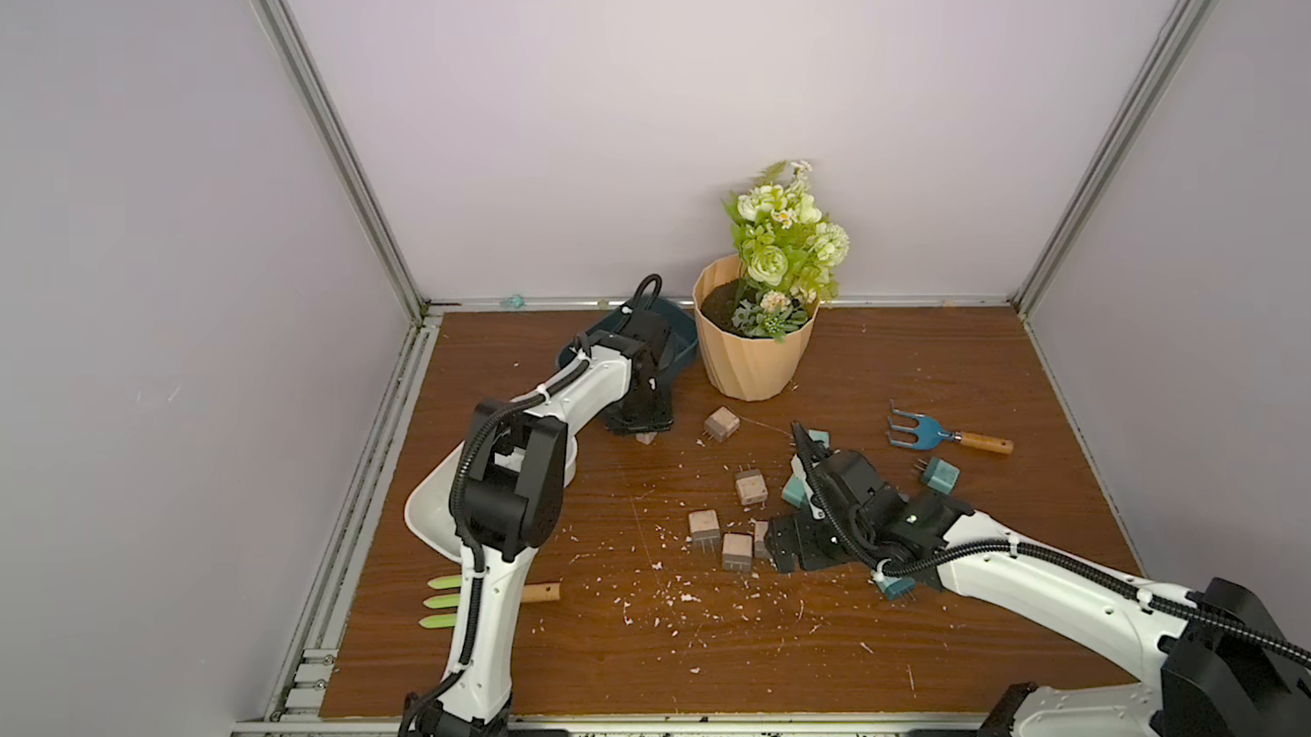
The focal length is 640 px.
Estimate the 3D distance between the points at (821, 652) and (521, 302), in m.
0.841
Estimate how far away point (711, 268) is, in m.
1.037
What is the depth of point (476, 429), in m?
0.608
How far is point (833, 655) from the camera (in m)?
0.829
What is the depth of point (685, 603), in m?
0.873
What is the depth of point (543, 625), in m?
0.856
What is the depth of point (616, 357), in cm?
75.9
